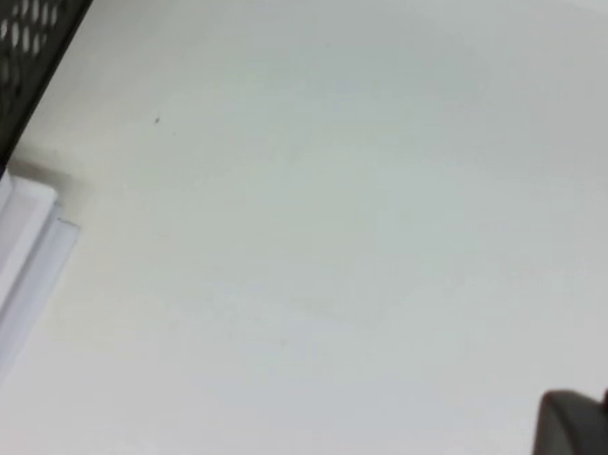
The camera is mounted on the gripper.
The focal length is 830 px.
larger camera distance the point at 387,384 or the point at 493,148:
The point at 493,148.
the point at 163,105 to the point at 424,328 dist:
21.6 cm.
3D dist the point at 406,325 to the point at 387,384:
3.8 cm.
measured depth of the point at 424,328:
49.1 cm.
